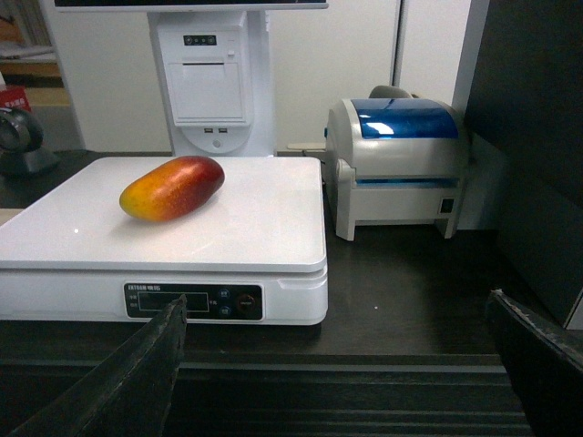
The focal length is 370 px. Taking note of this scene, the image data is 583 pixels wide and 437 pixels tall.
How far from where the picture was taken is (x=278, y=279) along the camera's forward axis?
347mm

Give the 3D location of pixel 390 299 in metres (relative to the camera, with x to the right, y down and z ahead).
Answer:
(0.108, 0.085, 0.428)

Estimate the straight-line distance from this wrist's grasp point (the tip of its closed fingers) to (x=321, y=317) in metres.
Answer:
0.278

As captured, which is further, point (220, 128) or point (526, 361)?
point (220, 128)

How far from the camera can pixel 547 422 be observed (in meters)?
0.079

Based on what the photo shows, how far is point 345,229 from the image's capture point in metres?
0.528

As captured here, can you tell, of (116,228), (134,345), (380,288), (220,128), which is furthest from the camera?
(220,128)

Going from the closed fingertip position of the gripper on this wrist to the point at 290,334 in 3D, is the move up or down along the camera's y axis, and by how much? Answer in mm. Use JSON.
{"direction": "down", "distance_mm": 89}

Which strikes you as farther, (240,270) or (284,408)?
(284,408)

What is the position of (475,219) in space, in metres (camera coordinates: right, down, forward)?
(0.263, -0.010, 0.543)

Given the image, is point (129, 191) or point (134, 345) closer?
point (134, 345)

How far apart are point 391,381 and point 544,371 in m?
0.330

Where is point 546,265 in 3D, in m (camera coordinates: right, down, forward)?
(0.279, 0.043, 0.411)

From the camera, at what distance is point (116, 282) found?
348mm

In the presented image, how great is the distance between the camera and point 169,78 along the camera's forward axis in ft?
1.847

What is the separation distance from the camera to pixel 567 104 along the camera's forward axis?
293 millimetres

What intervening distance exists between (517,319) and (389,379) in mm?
326

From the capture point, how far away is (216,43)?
53.7 centimetres

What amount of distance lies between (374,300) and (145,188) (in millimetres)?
280

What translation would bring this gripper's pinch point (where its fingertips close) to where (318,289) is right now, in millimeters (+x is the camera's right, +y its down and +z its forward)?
(11, 37, 254)

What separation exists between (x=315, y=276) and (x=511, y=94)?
10.64 inches

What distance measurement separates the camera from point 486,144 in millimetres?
476

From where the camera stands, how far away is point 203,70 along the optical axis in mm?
556

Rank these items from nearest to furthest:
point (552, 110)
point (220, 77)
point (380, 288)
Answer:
point (552, 110), point (380, 288), point (220, 77)

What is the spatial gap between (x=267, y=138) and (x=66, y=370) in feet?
1.481

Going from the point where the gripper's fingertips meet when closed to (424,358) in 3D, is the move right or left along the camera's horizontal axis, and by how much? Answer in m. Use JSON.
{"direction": "right", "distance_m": 0.116}

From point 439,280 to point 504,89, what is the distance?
0.749ft
